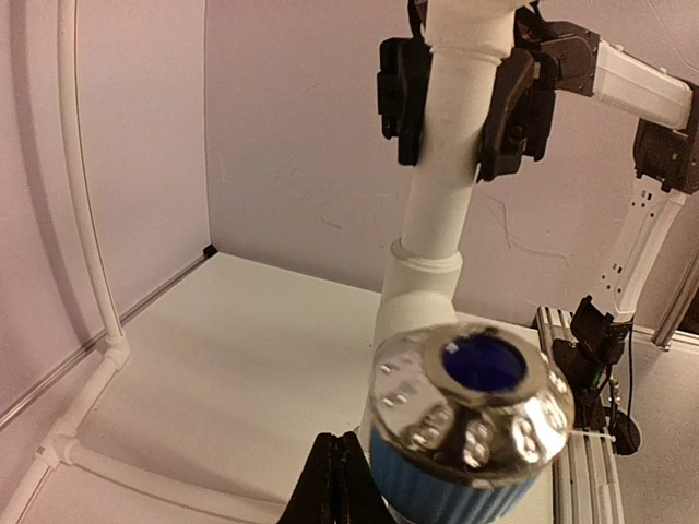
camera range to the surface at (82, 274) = 51.7 cm
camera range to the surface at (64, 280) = 48.2 cm
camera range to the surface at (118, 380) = 46.7 cm
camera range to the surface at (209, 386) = 48.5 cm
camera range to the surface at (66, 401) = 41.3 cm
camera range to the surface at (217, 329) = 59.9 cm
